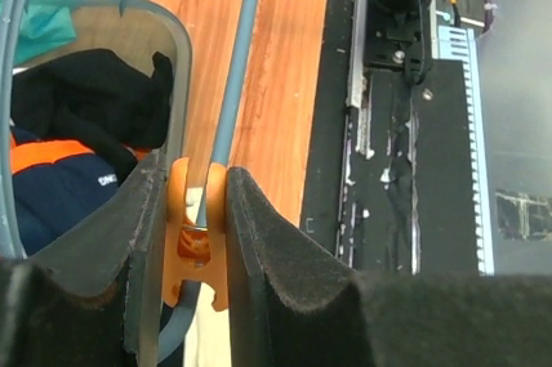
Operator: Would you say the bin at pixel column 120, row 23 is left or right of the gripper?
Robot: left
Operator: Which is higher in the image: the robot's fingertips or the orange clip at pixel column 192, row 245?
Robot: The robot's fingertips.
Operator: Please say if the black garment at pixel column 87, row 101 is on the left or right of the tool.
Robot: left
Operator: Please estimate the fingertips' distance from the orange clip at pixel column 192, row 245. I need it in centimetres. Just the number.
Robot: 2.1
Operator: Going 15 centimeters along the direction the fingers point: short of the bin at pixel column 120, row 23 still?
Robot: Yes.
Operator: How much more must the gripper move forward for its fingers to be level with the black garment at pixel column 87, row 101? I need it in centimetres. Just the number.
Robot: 22.5
